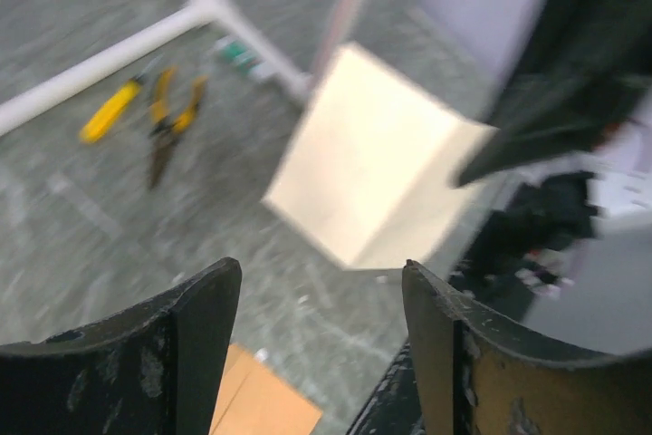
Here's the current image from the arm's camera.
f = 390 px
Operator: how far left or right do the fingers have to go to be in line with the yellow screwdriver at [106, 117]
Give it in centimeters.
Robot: Should be 25.9 centimeters left.
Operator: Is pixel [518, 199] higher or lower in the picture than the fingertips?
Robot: Pixel [518, 199] is higher in the picture.
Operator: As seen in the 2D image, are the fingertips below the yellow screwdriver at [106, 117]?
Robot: Yes.
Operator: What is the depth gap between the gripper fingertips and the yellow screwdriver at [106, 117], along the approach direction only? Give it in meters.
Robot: 0.288 meters ahead.
